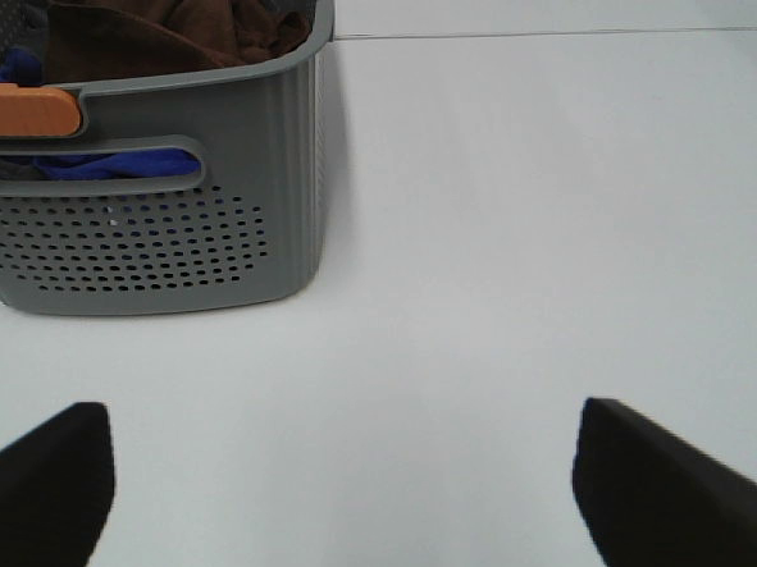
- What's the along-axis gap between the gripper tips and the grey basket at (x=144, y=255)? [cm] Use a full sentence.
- The axial distance from the jaws to the grey basket at (x=144, y=255) is 26.7 centimetres.
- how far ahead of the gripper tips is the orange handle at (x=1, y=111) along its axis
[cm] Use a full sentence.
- The approach-axis offset between the TCP and the orange handle at (x=1, y=111) is 19.9 centimetres.
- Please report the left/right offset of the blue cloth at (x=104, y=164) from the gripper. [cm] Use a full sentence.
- For the fingers to line up with the blue cloth at (x=104, y=164), the hand should shift 12.1 centimetres to the left.
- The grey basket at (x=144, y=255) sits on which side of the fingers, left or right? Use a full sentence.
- To grasp the grey basket at (x=144, y=255), the jaws have to slide left.
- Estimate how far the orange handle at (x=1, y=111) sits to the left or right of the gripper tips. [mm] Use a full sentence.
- The lateral offset of the orange handle at (x=1, y=111) from the gripper fingertips is 153 millimetres to the left.
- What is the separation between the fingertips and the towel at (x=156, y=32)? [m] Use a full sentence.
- The gap between the jaw tips and the towel at (x=156, y=32) is about 0.407 metres.
